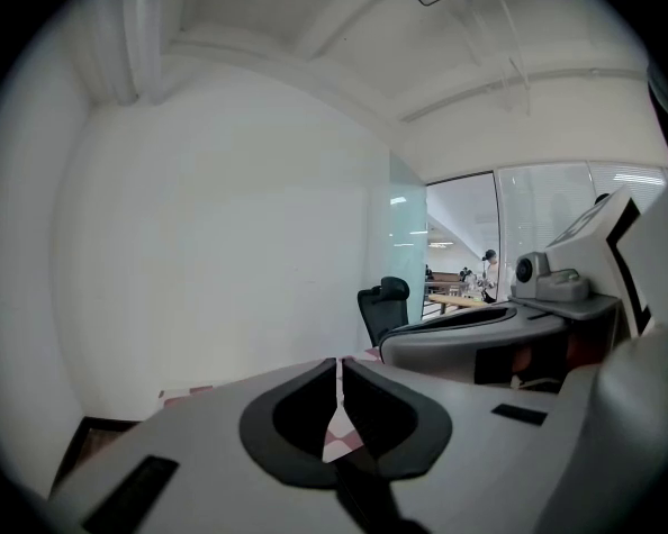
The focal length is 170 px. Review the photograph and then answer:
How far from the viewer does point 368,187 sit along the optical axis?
132.2 cm

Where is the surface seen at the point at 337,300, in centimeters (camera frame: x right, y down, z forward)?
(2.8, 24.1, 120.4)

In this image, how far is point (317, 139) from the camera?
3.370 feet

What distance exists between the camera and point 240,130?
28.81 inches

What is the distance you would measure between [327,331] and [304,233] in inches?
27.23

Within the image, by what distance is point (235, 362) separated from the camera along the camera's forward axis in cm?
80.8

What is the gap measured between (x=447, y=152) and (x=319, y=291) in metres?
1.954

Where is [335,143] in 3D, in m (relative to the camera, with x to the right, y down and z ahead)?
(0.011, -0.908, 1.113)

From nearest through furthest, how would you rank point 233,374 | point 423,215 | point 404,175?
point 233,374 → point 404,175 → point 423,215

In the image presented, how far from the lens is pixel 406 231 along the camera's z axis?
1.620m

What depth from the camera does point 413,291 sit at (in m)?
1.766

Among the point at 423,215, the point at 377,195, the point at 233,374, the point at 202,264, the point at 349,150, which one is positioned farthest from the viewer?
the point at 423,215

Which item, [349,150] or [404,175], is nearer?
[349,150]

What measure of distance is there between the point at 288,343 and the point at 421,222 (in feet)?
5.891

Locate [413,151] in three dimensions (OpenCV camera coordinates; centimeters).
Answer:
(90.8, -135.5, 168.7)

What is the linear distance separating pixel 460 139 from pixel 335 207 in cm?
158.3

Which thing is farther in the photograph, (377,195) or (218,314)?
(377,195)

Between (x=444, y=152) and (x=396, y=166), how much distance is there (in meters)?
0.633

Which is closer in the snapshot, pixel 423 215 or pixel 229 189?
pixel 229 189

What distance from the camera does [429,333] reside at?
8.3cm

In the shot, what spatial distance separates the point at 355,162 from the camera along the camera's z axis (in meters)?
1.233

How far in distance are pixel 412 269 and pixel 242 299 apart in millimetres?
1599

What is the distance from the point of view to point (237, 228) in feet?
2.627
